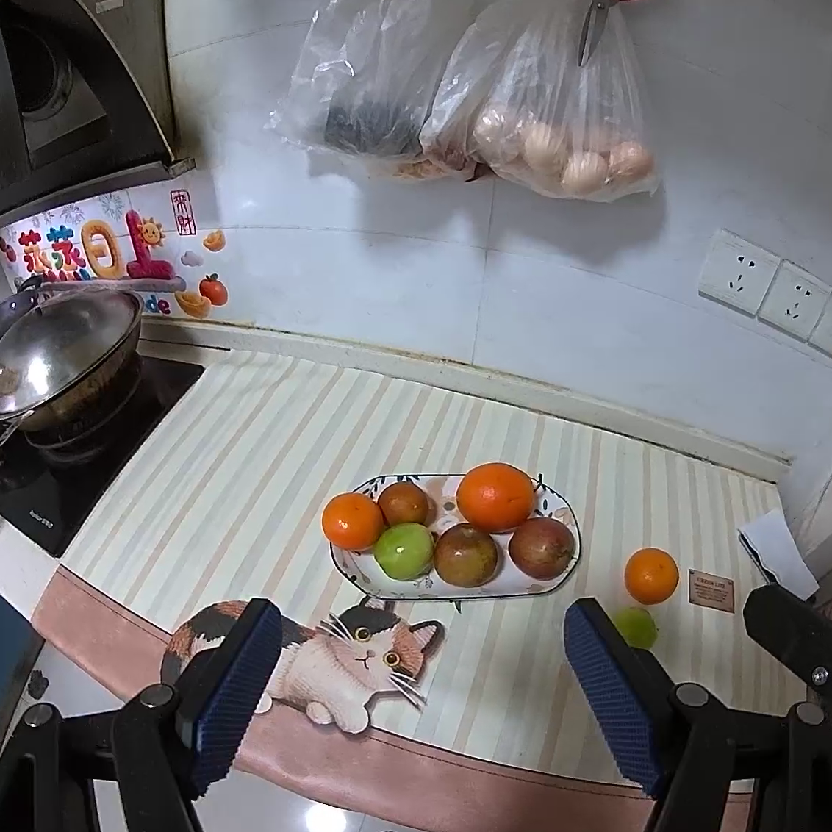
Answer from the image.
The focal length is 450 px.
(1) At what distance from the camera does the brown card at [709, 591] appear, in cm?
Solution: approximately 47.5 cm
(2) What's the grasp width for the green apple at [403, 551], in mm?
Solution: approximately 58 mm
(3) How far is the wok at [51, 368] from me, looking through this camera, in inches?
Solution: approximately 17.6 in
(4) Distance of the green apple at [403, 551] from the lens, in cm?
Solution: approximately 44.2 cm
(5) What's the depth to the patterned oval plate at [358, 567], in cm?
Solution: approximately 47.5 cm
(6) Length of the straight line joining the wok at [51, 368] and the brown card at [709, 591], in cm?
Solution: approximately 91.6 cm
